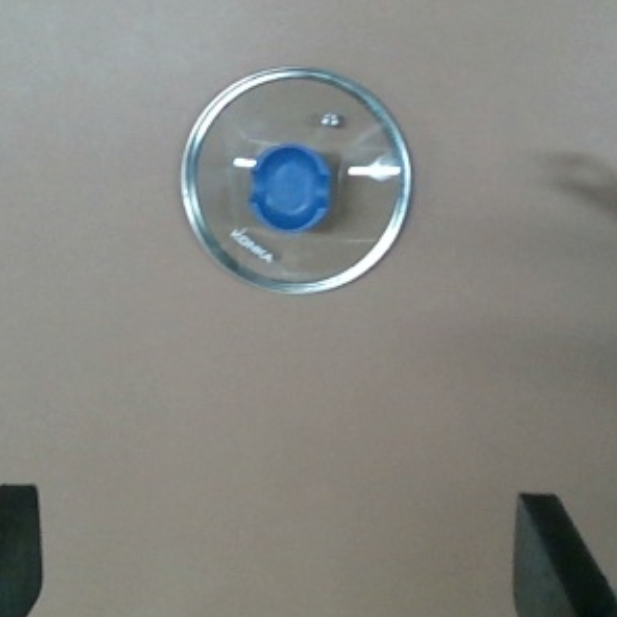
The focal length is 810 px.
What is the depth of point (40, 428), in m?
0.65
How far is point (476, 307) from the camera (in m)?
0.63
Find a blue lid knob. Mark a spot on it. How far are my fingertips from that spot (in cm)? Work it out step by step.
Where the fingertips would meet: at (278, 539), depth ≈ 16.4 cm
Blue lid knob: at (292, 178), depth ≈ 56.2 cm
Forward = object depth - fingertip depth = 56.2 - 16.4 = 39.8 cm
Right of the fingertips ≈ -1.5 cm
Down from the fingertips ≈ -10.1 cm
Straight-line distance = √(forward² + right² + down²) = √(39.8² + (-1.5)² + (-10.1)²) = 41.1 cm
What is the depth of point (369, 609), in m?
0.66
